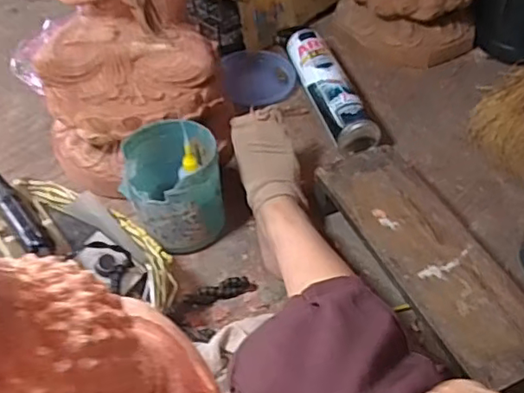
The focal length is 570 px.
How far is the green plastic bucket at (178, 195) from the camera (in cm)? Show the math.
Edge pixels: (171, 119), (171, 254)
True span ≈ 16.2 cm
Span in pixels = 254 − 119 = 135 px
Depth = focal length × true span / span in pixels = 570 × 16.2 / 135 = 68.4 cm
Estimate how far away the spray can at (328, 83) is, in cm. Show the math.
Edge pixels: (294, 31), (367, 149)
True span ≈ 21.6 cm
Span in pixels = √((367 − 294)² + (149 − 31)²) = 139 px
Depth = focal length × true span / span in pixels = 570 × 21.6 / 139 = 88.6 cm
